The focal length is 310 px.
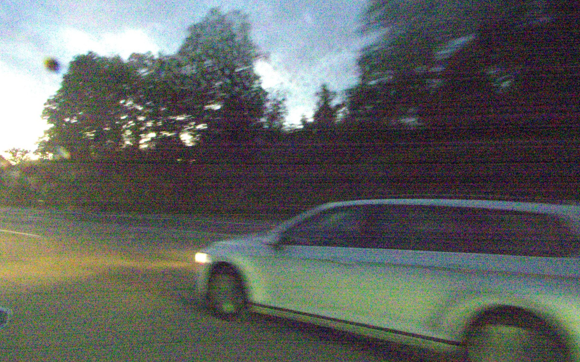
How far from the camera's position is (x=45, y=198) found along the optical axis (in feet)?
126

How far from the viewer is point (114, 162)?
57457mm

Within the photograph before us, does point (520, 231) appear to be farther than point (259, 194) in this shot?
No

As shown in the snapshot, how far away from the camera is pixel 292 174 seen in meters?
26.5

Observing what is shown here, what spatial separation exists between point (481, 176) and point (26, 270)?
65.3 feet

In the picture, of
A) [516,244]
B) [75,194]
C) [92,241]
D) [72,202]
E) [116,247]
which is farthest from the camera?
[75,194]

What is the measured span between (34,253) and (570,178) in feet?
72.6

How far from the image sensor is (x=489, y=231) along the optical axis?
96.8 inches

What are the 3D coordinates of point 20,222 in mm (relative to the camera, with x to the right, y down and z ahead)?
(-13791, 2038, 15594)

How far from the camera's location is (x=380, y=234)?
2821 millimetres

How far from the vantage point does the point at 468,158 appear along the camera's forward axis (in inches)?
745

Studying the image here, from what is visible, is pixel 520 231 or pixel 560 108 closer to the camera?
pixel 520 231

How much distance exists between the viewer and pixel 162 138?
2115 inches

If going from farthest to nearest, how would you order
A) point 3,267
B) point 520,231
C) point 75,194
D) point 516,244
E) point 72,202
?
point 75,194 > point 72,202 > point 3,267 > point 516,244 > point 520,231

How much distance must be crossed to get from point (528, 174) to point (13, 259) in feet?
70.0

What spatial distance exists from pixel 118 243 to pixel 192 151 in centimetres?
3968

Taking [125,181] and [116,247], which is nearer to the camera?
[116,247]

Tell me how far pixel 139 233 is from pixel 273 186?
14607 mm

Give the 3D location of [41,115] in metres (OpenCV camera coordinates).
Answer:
(-48.63, -12.31, 60.34)

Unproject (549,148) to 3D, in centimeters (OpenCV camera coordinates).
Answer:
(1425, -170, 1717)

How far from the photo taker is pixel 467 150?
62.3ft

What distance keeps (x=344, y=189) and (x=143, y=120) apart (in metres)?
44.0

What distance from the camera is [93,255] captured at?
737 cm
